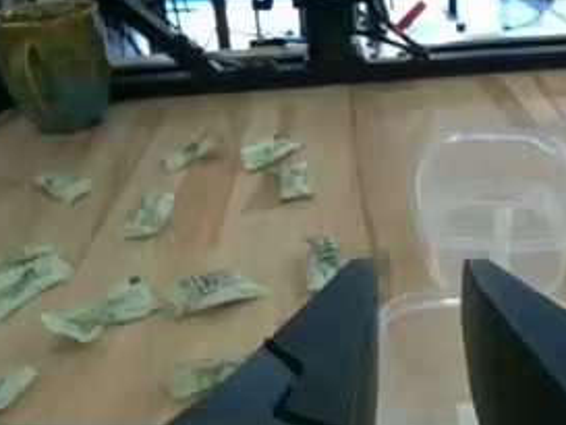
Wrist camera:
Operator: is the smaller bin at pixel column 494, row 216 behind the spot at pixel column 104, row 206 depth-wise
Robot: no
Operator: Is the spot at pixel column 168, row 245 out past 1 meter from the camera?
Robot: no
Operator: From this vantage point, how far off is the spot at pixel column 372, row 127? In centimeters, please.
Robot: approximately 60.7 centimeters
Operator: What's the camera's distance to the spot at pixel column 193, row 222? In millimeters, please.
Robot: approximately 484 millimeters
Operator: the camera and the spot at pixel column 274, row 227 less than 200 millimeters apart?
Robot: no
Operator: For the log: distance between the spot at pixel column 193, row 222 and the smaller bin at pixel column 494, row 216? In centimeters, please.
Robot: approximately 20.7 centimeters
